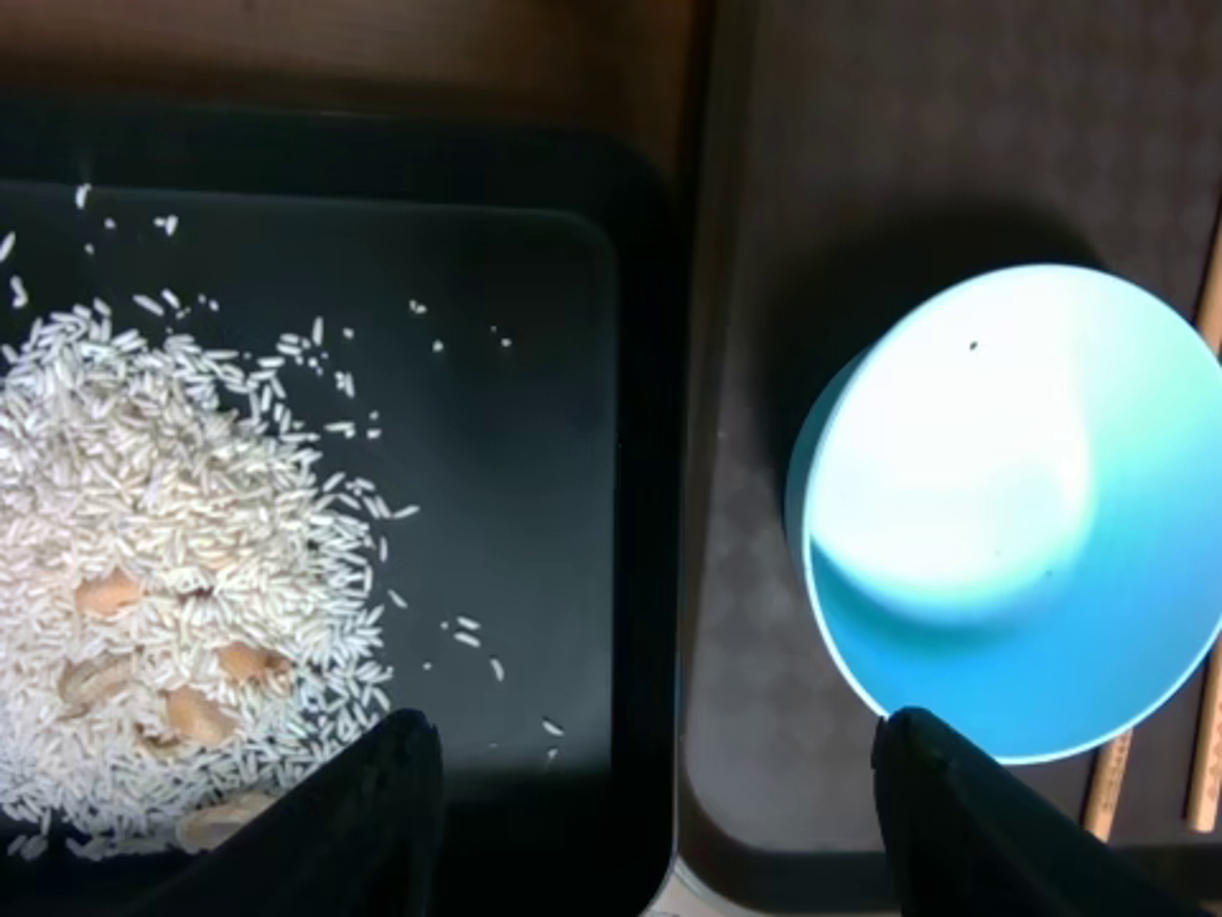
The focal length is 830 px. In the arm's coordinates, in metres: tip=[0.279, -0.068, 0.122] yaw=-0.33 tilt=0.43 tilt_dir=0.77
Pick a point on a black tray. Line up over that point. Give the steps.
Black tray: at (350, 215)
Going straight down, the gripper lands at: (550, 551)
Offset right in the picture ≈ -0.049 m
Offset up in the picture ≈ 0.086 m
Picture right, in the arm's axes = (cos(yaw), sin(yaw)) = (cos(-0.33), sin(-0.33)) = (0.946, -0.324)
Picture up, in the arm's axes = (-sin(yaw), cos(yaw)) = (0.324, 0.946)
Move = offset right × picture right + offset up × picture up = -0.049 × (0.946, -0.324) + 0.086 × (0.324, 0.946) = (-0.018, 0.097) m
Goal = tip + move = (0.279, -0.068) + (-0.018, 0.097) = (0.261, 0.029) m
Distance to move = √((-0.018)² + 0.097²) = 0.099 m
Lined up to begin with (within 0.02 m)? 0.099 ≥ 0.02, so no
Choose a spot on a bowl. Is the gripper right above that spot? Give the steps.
Bowl: at (1017, 500)
Going straight down, the gripper lands at: (550, 551)
Offset right in the picture ≈ 0.137 m
Offset up in the picture ≈ 0.013 m
Picture right, in the arm's axes = (cos(yaw), sin(yaw)) = (cos(-0.33), sin(-0.33)) = (0.946, -0.324)
Picture up, in the arm's axes = (-sin(yaw), cos(yaw)) = (0.324, 0.946)
Move = offset right × picture right + offset up × picture up = 0.137 × (0.946, -0.324) + 0.013 × (0.324, 0.946) = (0.134, -0.032) m
Goal = tip + move = (0.279, -0.068) + (0.134, -0.032) = (0.413, -0.100) m
Distance to move = √(0.134² + (-0.032)²) = 0.138 m
Lined up (within 0.02 m)? 0.138 ≥ 0.02, so no
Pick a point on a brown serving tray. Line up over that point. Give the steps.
Brown serving tray: at (955, 138)
Going straight down, the gripper lands at: (550, 551)
Offset right in the picture ≈ 0.113 m
Offset up in the picture ≈ 0.116 m
Picture right, in the arm's axes = (cos(yaw), sin(yaw)) = (cos(-0.33), sin(-0.33)) = (0.946, -0.324)
Picture up, in the arm's axes = (-sin(yaw), cos(yaw)) = (0.324, 0.946)
Move = offset right × picture right + offset up × picture up = 0.113 × (0.946, -0.324) + 0.116 × (0.324, 0.946) = (0.144, 0.073) m
Goal = tip + move = (0.279, -0.068) + (0.144, 0.073) = (0.423, 0.005) m
Distance to move = √(0.144² + 0.073²) = 0.161 m
Lined up to begin with (within 0.02 m)? 0.161 ≥ 0.02, so no
